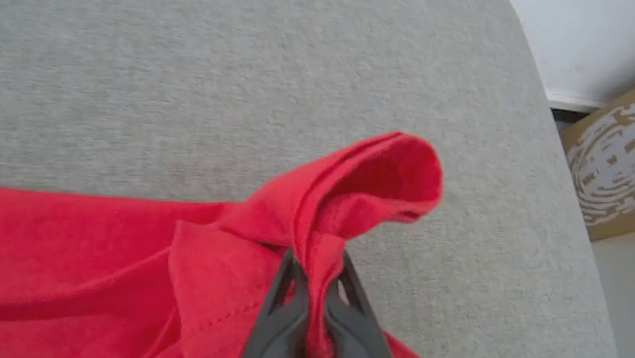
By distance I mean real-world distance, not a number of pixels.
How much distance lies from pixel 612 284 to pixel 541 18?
0.487 meters

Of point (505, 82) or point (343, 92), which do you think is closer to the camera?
point (343, 92)

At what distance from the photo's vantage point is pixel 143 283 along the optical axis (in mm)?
155

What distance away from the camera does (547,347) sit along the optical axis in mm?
220

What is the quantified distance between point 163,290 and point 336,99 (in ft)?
0.489

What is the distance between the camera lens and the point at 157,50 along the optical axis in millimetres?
219

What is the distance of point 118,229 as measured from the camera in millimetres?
164

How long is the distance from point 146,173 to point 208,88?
61 mm

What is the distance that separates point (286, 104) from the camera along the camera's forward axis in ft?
0.750

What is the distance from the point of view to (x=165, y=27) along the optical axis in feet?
0.747

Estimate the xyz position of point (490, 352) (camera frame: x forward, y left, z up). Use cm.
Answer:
(20.6, -9.6, -9.7)

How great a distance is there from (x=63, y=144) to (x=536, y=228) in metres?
0.282

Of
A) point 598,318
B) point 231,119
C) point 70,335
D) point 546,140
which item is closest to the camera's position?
point 70,335

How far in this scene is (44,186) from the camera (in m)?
0.172

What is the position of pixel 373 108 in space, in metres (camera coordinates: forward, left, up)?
(0.249, -0.036, 0.045)

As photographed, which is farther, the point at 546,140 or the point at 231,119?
the point at 546,140

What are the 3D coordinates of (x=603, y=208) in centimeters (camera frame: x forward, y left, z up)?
(67.6, -51.1, -5.2)

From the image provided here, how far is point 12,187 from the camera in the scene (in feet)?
0.553

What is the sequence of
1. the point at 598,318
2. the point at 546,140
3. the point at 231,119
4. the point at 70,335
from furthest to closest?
the point at 546,140 > the point at 598,318 > the point at 231,119 > the point at 70,335

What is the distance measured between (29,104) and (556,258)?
0.320 metres

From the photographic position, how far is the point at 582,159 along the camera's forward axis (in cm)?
72.8

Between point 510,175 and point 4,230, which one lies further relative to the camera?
point 510,175

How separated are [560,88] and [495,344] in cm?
71.5
